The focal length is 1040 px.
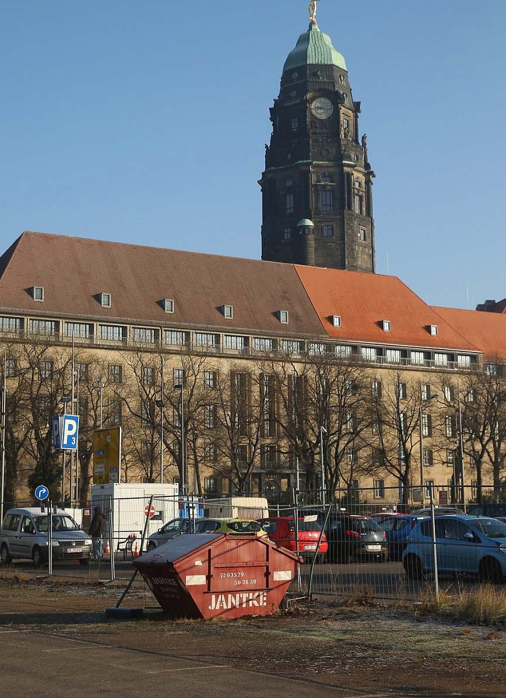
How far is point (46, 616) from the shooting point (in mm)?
16831

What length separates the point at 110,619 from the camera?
52.9ft

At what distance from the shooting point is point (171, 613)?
52.3 ft

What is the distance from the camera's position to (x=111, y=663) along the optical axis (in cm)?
1156

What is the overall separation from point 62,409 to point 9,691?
60.0 meters

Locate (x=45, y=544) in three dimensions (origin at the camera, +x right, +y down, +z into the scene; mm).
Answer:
(-6558, 6191, 33005)

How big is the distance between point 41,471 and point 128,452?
22.3ft

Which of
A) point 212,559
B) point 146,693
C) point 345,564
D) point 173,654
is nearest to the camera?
point 146,693

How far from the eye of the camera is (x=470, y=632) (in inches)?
553

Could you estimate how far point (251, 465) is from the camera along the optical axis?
73250 millimetres

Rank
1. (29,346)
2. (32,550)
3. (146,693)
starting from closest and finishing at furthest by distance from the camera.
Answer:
(146,693) → (32,550) → (29,346)

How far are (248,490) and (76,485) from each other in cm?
1833

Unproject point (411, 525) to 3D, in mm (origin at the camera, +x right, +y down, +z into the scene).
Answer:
(3156, 3518, 20825)

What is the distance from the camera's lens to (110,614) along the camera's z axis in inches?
639

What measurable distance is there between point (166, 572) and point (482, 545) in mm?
7929

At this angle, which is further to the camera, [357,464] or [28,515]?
[357,464]

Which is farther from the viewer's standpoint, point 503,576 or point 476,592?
point 503,576

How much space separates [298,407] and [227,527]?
4501 centimetres

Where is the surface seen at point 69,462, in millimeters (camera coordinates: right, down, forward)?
(-13039, 8043, 73949)

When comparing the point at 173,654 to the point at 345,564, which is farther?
the point at 345,564

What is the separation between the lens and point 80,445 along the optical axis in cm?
7145

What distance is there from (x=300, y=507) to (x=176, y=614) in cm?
394

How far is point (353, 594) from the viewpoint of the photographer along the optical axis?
1780 centimetres
